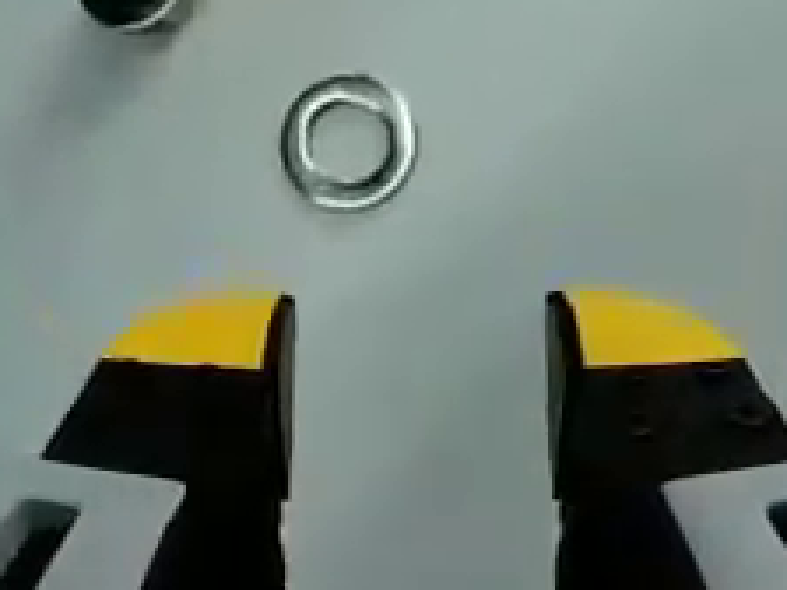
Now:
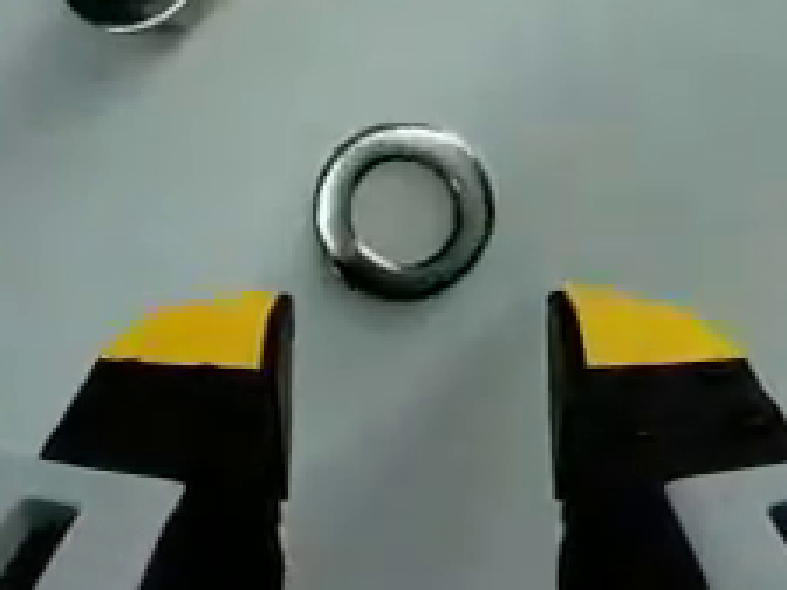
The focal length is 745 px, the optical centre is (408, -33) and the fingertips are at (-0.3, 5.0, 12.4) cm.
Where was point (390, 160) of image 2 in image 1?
[338, 104]
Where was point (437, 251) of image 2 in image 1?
[376, 170]
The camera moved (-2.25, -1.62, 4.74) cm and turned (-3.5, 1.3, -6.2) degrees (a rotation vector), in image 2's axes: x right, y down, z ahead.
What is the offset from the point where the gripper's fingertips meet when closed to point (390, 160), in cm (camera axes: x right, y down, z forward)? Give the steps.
Same point in image 1: (338, 104)
Lens distortion: small
Corrected for the turn = (338, 104) rotated by (3.5, -1.3, 6.2) degrees = (310, 49)
Parallax in y = 49 - 160 = -111 px
Pixels from centre = 49 - (-33) = 82 px
Depth = (focal length × move down - pixels from centre × move ahead) / parallax = (745 × (-1.62) - 82 × 4.74) / (-111) = (-1206.9 - 388.68) / (-111) = -1595.58 / (-111) = 14.4 cm
Right of the camera = (x - centre x) × depth / focal length = (390 - 408) × 14.4 / 745 = -0.3 cm
Down from the camera = (y - centre y) × depth / focal length = (160 - (-33)) × 14.4 / 745 = 3.7 cm
From the fingertips = (right, down, depth) - fingertips = (-0.3, 3.7, 14.4) - (-0.3, 5.0, 12.4) = (0.0, -1.3, 2.0) cm
Would the fingertips close on that exact spot? no
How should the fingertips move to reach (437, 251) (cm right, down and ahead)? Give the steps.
Same point in image 1: (376, 170)
Lens distortion: small
Corrected for the turn = (376, 170) rotated by (3.5, -1.3, 6.2) degrees = (341, 117)
Parallax in y = 117 - 251 = -134 px
Pixels from centre = 117 - (-33) = 150 px
Depth = (focal length × move down - pixels from centre × move ahead) / parallax = (745 × (-1.62) - 150 × 4.74) / (-134) = (-1206.9 - 711) / (-134) = -1917.9 / (-134) = 14.3 cm
Right of the camera ≈ 0.6 cm
Down from the camera ≈ 5.7 cm
From the fingertips = (right, down, depth) - fingertips = (0.6, 5.7, 14.3) - (-0.3, 5.0, 12.4) = (0.9, 0.7, 1.9) cm
Would the fingertips close on that exact spot? no
